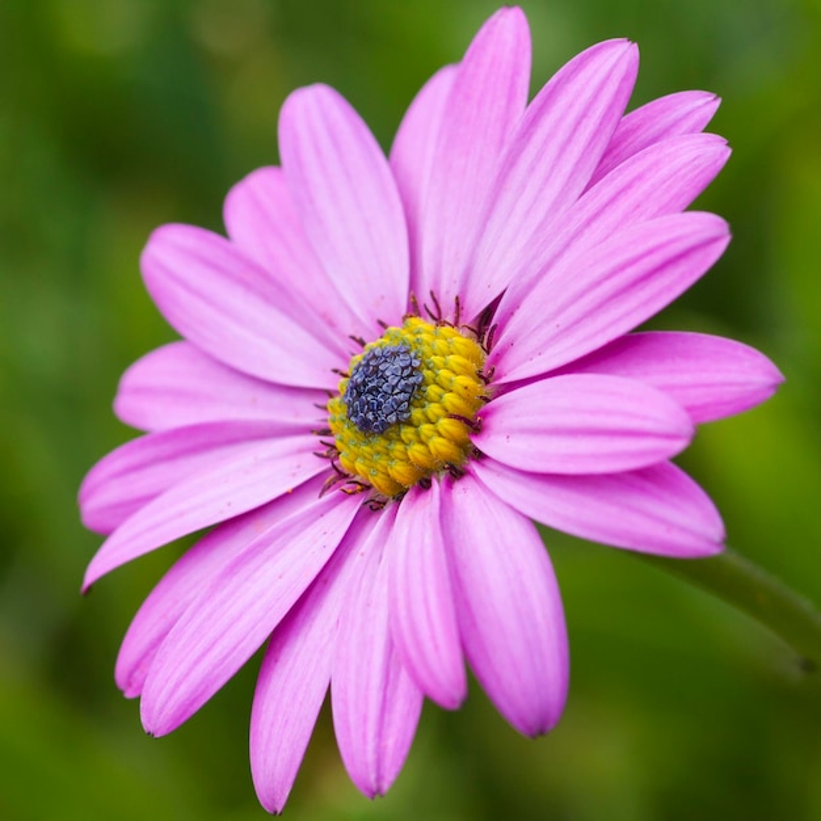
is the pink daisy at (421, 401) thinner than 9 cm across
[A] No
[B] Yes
B
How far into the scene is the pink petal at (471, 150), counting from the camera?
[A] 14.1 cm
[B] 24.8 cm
A
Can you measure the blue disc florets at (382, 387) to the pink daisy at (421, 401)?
0.3 cm.
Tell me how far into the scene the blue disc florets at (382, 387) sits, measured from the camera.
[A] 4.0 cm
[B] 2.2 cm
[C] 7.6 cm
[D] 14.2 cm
D
